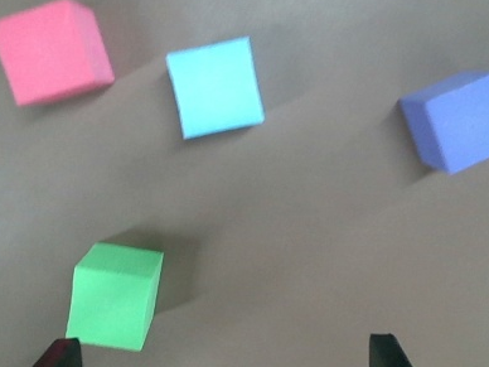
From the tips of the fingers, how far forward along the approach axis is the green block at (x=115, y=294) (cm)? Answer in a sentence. Along the gripper's pointing direction, the green block at (x=115, y=294) lies ahead of the fingertips by 20.5cm.
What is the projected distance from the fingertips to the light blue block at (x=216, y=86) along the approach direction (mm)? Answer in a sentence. The approach depth from the fingertips to the light blue block at (x=216, y=86) is about 199mm.
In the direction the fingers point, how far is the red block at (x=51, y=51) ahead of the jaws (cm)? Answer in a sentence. Looking down the gripper's axis, the fingertips are behind the red block at (x=51, y=51) by 19.3cm.
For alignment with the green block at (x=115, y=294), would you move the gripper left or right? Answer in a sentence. To bring the tool in line with the green block at (x=115, y=294), nudge it left.
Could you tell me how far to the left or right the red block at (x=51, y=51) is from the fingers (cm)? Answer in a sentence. For the fingers to line up with the red block at (x=51, y=51), the hand should shift 13.3cm to the left.
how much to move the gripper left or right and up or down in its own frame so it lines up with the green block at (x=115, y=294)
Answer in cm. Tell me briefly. You'd move 9.7cm to the left and 6.2cm down.
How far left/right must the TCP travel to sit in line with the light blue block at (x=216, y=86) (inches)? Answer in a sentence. The lateral move that lines the hand up with the light blue block at (x=216, y=86) is 0.7in to the left.
